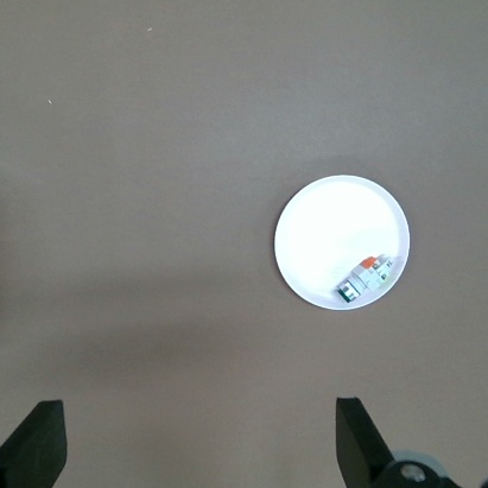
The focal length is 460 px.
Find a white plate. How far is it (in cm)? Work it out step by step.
Position in the image: (342, 220)
Endpoints: (274, 242), (409, 242)
Size in pixels = 409 - 274 = 135 px
Physical size: about 18.4 cm
Distance from the camera = focal length * physical size / size in pixels = 460 * 18.4 / 135 = 62.7 cm
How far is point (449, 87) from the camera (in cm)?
62.0
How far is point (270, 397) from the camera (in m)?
0.66
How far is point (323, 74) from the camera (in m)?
0.62
